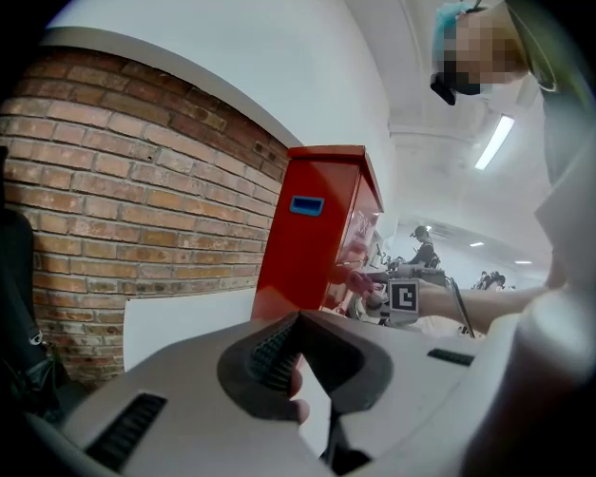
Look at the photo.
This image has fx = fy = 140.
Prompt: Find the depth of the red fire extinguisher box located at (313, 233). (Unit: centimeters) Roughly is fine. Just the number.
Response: 27

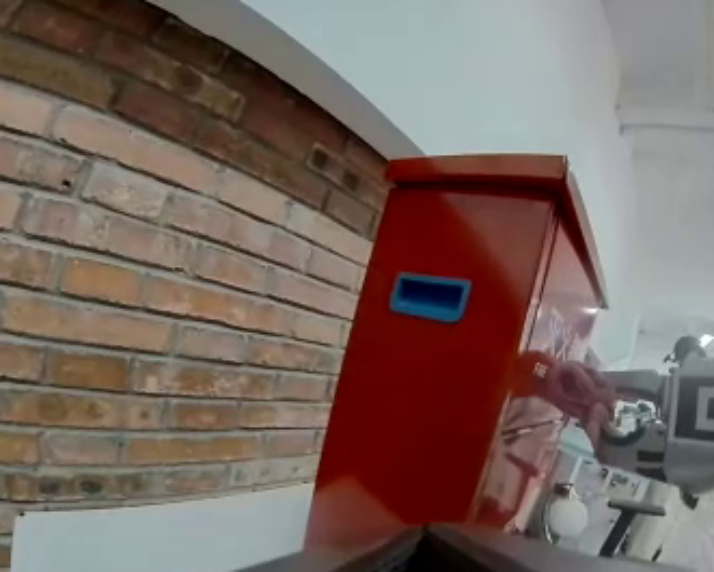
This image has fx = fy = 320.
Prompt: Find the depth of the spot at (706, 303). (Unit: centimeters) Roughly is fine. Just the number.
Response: 200

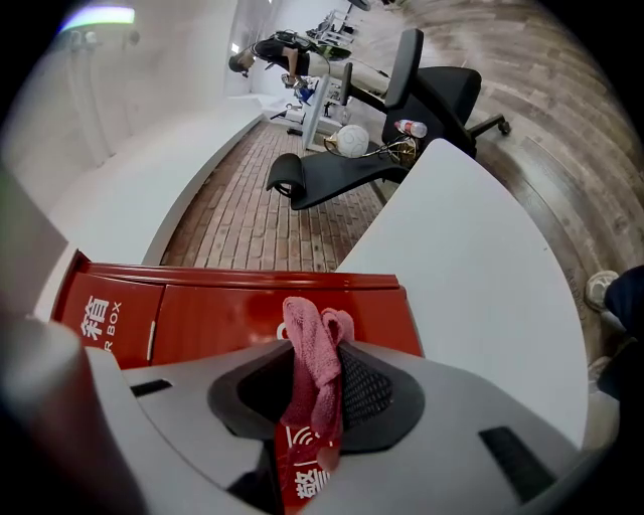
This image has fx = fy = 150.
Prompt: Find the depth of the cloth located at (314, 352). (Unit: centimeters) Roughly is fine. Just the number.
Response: 9

